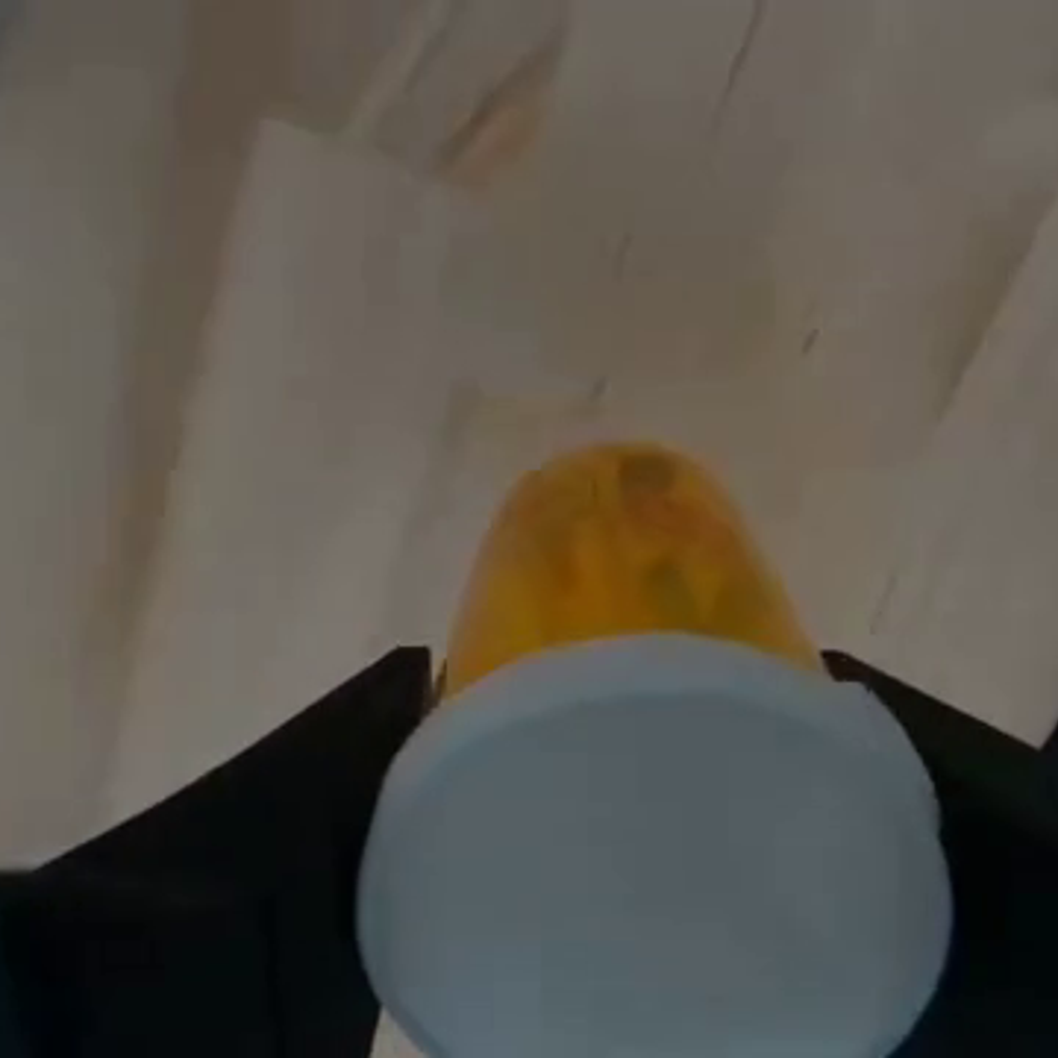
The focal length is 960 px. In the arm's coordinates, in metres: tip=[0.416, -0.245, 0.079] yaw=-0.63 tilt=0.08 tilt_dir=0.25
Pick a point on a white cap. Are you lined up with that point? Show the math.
White cap: at (645, 880)
Going straight down, the gripper lands at: (635, 703)
Error right in the image ~ -0.005 m
Error up in the image ~ 0.005 m (measured parallel to the ground, though from here the point appears below the landing spot)
Image right, in the arm's axes = (cos(yaw), sin(yaw)) = (cos(-0.63), sin(-0.63)) = (0.808, -0.589)
Image up, in the arm's axes = (-sin(yaw), cos(yaw)) = (0.589, 0.808)
Move = error right * image right + error up * image up = -0.005 * (0.808, -0.589) + 0.005 * (0.589, 0.808) = (-0.001, 0.007) m
Target = tip + move = (0.416, -0.245) + (-0.001, 0.007) = (0.415, -0.238) m
Length of the move = sqrt((-0.001)**2 + 0.007**2) = 0.007 m
Lined up (within 0.02 m)? 0.007 < 0.02, so yes
